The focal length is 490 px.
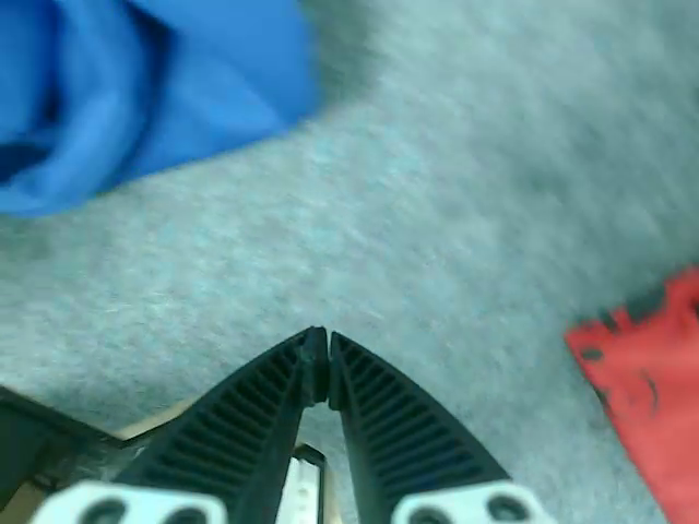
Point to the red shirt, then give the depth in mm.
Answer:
(643, 404), 239 mm

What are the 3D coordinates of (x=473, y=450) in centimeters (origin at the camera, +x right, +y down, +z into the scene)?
(2.0, 3.4, 8.9)

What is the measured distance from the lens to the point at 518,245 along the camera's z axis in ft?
0.739

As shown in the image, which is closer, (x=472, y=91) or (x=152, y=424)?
(x=472, y=91)

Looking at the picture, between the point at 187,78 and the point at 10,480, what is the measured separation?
0.705ft

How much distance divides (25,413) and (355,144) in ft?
0.714

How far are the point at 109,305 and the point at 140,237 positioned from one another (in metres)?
0.039

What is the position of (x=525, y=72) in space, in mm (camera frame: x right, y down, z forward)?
(66, -76, 198)

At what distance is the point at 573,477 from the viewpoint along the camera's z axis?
0.912ft

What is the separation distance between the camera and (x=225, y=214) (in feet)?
0.715

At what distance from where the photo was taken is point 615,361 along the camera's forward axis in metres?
0.229

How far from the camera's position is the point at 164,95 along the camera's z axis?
19.3 centimetres

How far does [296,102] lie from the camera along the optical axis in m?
0.189

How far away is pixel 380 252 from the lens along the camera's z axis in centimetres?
22.6

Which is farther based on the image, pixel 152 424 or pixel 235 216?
pixel 152 424

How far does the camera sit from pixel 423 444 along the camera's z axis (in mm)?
91

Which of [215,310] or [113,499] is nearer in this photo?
[113,499]

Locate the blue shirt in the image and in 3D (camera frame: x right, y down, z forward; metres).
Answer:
(143, 87), at (-0.081, -0.066, 0.185)

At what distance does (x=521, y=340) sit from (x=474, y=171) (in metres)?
0.089
